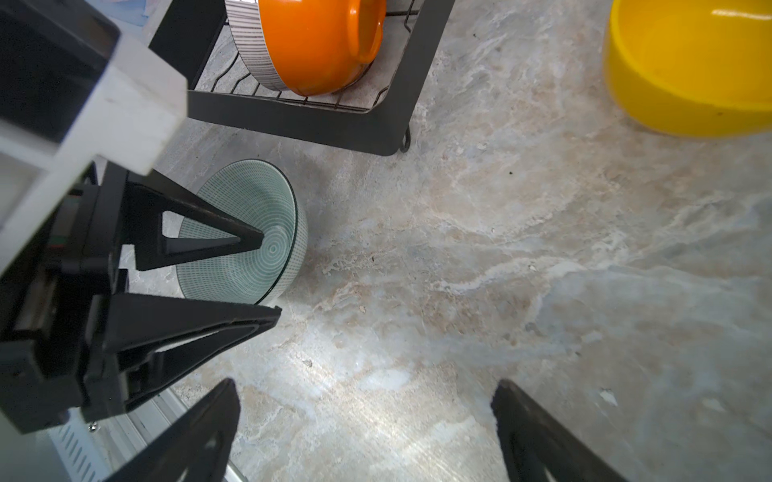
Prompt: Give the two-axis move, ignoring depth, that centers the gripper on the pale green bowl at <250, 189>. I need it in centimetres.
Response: 10.3 left, 2.1 up

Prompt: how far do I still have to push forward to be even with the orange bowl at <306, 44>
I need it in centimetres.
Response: 16.9

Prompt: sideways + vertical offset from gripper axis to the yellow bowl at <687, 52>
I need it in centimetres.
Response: 20.6 right, 11.1 up

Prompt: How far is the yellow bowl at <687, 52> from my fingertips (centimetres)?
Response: 27.7

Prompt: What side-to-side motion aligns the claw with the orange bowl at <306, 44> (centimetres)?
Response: 4.6 left

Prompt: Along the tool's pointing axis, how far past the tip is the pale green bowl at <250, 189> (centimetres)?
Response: 16.3

